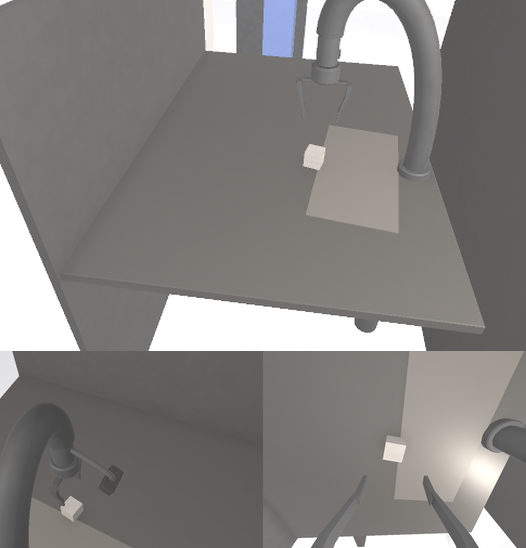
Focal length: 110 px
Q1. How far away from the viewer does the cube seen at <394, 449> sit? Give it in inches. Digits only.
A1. 9.9

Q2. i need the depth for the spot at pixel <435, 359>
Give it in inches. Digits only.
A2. 8.5

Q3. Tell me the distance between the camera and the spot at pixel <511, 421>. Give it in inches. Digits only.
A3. 9.9

